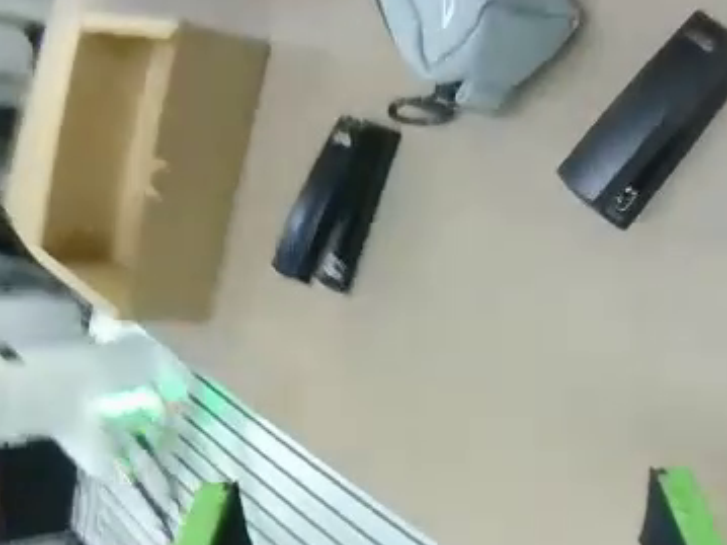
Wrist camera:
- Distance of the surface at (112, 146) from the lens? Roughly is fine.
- roughly 694 mm
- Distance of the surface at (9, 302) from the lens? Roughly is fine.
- roughly 2345 mm
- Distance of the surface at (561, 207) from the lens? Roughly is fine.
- roughly 401 mm
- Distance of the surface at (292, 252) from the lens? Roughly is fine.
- roughly 473 mm
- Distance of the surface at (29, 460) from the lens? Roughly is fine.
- roughly 2107 mm
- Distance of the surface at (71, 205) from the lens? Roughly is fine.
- roughly 681 mm
